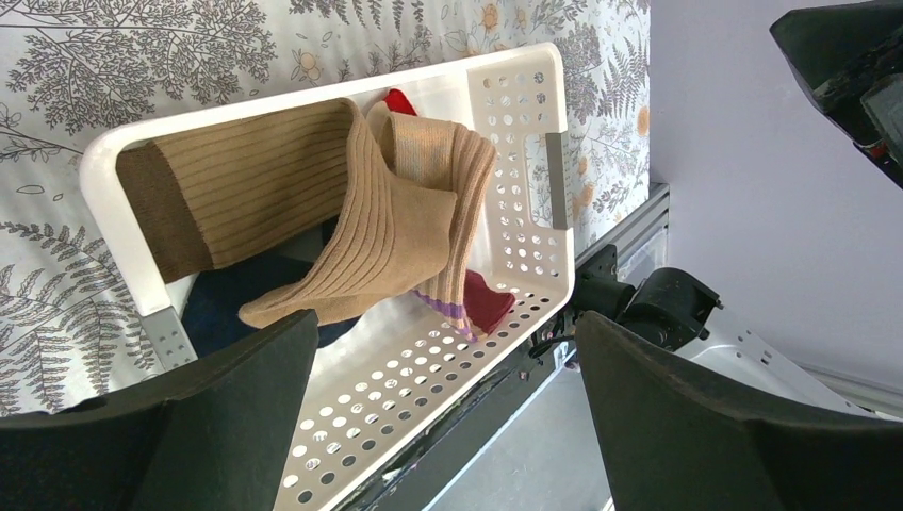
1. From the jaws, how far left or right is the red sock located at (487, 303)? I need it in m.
Estimate: 0.029 m right.
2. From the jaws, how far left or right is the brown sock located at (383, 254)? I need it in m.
Estimate: 0.034 m left.
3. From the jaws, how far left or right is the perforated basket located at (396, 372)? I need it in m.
Estimate: 0.040 m left.
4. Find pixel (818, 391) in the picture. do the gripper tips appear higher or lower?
The gripper tips are higher in the picture.
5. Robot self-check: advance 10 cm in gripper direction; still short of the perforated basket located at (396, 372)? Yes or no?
No
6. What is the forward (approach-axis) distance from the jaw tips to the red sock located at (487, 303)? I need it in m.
It's 0.132 m.
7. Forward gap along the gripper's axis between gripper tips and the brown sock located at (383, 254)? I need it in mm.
About 72 mm, forward only.
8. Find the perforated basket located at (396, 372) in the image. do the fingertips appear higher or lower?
In the image, the fingertips appear higher than the perforated basket located at (396, 372).
